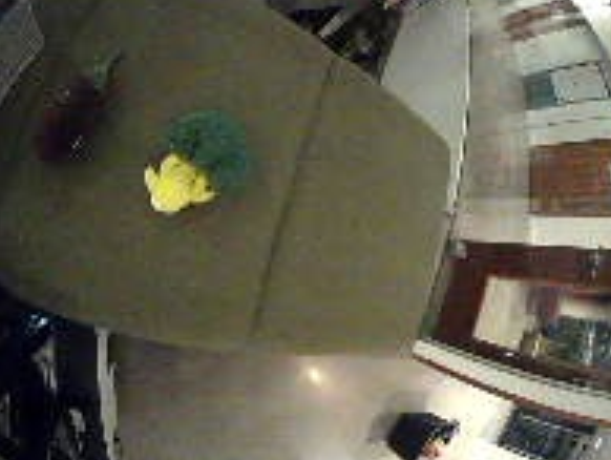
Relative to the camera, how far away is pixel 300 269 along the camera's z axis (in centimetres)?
49.5

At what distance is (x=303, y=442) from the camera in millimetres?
1026

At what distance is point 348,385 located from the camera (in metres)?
1.151

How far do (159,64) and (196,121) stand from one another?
200mm

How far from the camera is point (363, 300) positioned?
58.4cm

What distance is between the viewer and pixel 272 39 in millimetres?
435

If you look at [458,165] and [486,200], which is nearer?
[486,200]

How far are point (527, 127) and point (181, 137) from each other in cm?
236.9

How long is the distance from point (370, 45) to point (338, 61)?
223.06 inches

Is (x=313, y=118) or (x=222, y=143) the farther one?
(x=313, y=118)

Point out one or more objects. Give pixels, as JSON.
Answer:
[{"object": "pale shiny floor", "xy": [250, 445]}]

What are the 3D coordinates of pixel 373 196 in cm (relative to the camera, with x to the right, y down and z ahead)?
(17.3, -8.6, 58.2)

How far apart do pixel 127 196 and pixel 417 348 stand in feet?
5.803

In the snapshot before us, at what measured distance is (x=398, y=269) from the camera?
2.105ft

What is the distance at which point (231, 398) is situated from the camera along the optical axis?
859 millimetres

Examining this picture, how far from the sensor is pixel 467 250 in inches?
58.70

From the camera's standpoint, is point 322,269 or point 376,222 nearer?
point 322,269

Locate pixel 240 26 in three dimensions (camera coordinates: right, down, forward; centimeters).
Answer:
(-15.0, -43.9, 39.9)
